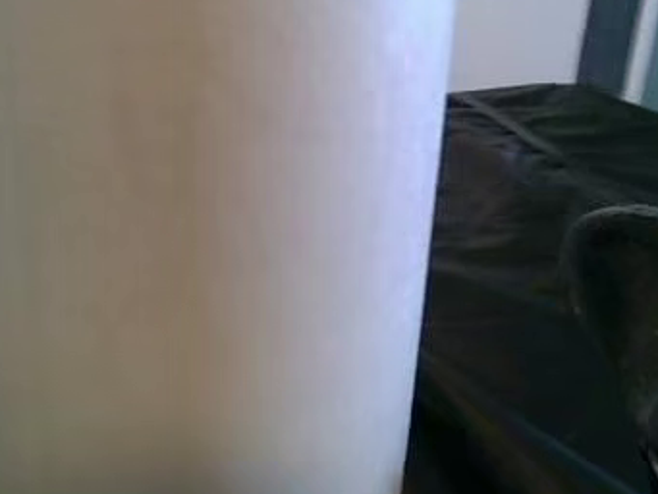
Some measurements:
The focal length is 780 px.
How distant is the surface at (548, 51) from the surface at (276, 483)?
About 73.8cm.
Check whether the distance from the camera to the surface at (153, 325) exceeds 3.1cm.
Yes.
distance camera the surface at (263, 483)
About 5.7cm.
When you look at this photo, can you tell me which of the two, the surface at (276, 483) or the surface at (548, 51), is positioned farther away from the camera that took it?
The surface at (548, 51).
